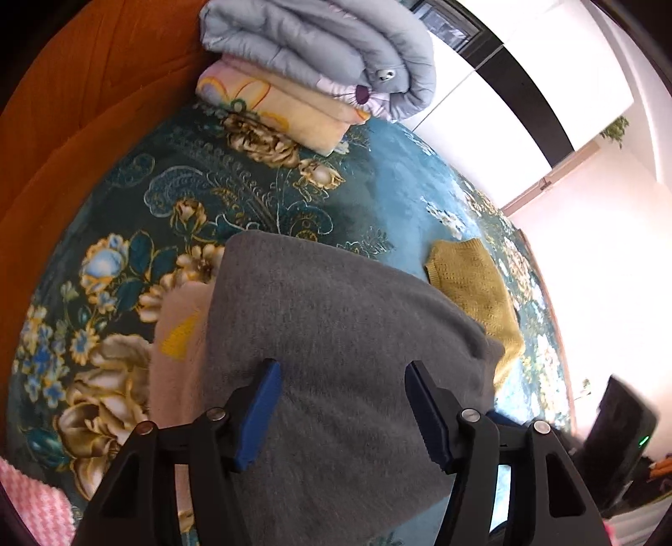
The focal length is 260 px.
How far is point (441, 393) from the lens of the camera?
0.088m

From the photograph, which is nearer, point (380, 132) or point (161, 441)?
point (161, 441)

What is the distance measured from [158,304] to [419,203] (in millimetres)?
674

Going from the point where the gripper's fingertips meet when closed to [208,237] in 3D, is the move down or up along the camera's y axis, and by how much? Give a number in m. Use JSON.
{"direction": "up", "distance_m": 0.105}

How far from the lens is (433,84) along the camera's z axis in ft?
1.123

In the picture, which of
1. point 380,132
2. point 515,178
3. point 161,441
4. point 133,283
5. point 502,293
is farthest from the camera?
point 515,178

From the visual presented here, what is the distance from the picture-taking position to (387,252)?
1.592 feet

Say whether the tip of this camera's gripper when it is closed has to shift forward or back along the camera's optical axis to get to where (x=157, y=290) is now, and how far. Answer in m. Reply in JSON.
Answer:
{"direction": "forward", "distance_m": 0.114}

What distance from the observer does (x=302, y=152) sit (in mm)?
491

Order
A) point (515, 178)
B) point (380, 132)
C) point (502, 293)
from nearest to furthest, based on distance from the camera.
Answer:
point (502, 293) < point (380, 132) < point (515, 178)

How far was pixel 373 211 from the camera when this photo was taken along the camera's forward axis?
20.61 inches

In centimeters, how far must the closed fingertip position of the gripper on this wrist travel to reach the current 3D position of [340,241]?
31.7

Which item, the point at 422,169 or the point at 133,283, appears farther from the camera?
the point at 422,169

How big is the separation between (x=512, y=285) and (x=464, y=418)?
1068 millimetres

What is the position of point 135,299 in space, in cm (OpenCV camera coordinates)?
(-22.9, 1.0, 22.4)

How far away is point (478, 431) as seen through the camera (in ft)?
0.208

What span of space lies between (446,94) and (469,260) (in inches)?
44.25

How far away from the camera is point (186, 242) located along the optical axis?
28.6 centimetres

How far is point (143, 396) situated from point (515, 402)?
80.1 centimetres

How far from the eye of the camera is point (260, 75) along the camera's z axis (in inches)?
15.62

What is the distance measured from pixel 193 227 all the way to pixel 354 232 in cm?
27.2

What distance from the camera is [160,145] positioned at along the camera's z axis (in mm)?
313

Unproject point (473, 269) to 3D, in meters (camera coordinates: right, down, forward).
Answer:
(0.327, -0.053, 0.566)

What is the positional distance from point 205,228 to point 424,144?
1189 mm

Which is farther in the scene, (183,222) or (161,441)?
(183,222)

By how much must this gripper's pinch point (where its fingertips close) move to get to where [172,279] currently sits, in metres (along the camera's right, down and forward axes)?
(-0.196, -0.048, 0.129)

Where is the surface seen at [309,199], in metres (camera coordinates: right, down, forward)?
(-0.051, -0.161, 0.434)
